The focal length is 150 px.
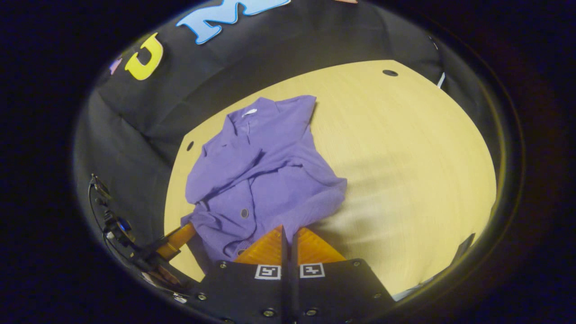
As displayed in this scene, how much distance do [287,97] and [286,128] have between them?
18.4 centimetres

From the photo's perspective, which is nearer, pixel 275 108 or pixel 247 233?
pixel 247 233

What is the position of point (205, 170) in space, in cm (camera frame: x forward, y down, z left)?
(34.7, 1.6, 22.7)

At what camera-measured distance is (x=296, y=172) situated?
10.34 inches

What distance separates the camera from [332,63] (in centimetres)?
40.9

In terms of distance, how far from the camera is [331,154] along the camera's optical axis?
0.263 m

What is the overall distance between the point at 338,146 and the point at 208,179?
304mm

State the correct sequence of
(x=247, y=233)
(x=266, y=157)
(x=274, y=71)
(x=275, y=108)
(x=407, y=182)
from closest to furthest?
(x=407, y=182) < (x=247, y=233) < (x=266, y=157) < (x=275, y=108) < (x=274, y=71)

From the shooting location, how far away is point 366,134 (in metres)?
0.250

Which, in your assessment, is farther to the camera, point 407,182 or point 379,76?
point 379,76

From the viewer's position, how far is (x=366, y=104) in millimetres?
284

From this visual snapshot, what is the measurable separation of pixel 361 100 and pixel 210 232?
1.568ft

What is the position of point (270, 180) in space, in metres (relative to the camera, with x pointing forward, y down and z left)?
(0.279, 0.033, 0.036)

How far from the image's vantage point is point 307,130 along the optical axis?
0.963ft

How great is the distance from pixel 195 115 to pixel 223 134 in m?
0.336

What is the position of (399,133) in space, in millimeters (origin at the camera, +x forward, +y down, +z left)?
(219, -72, -218)

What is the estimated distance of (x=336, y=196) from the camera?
0.171 meters

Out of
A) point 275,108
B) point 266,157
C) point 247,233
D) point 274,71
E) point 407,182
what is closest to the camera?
point 407,182

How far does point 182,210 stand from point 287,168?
40.7 centimetres

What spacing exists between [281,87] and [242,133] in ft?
0.848

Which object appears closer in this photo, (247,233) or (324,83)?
(247,233)

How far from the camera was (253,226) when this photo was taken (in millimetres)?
242

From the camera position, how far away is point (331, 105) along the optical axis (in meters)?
0.326
